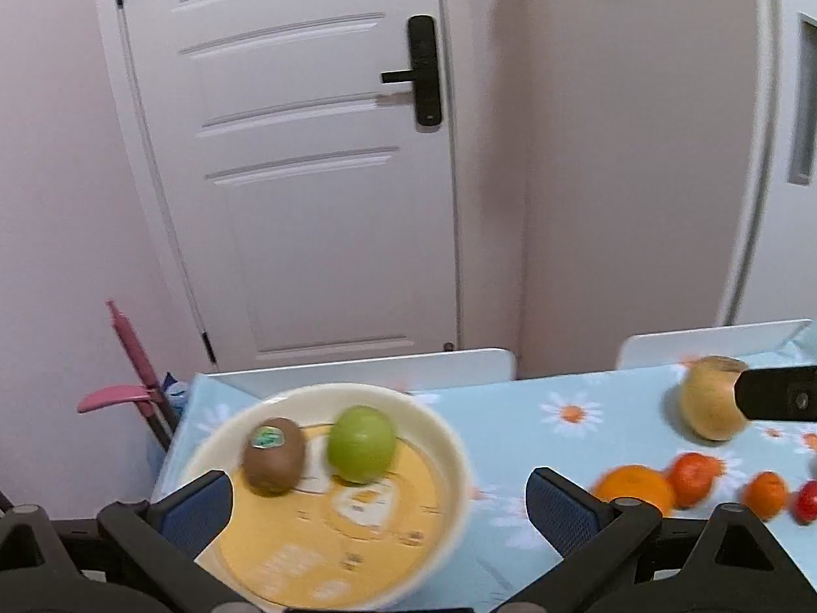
Input: To nest the green apple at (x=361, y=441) onto the orange at (x=639, y=482), which horizontal direction must the green apple move as the camera sees it: right or left?
Output: right
Input: If the green apple and the orange at (x=639, y=482) were packed in a box in reverse order from how the photo shows them, which side would the orange at (x=639, y=482) be on, right or left?
Output: left
